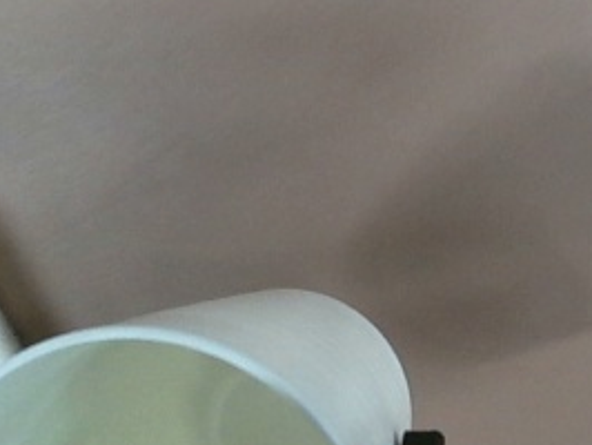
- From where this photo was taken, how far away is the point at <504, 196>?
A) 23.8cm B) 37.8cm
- A
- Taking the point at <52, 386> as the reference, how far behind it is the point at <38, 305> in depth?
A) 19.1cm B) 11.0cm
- B
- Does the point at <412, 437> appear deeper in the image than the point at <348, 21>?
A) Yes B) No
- B
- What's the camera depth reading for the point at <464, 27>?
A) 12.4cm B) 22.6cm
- B
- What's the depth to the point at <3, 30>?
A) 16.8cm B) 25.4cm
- B
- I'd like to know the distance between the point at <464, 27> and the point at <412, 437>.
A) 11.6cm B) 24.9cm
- A
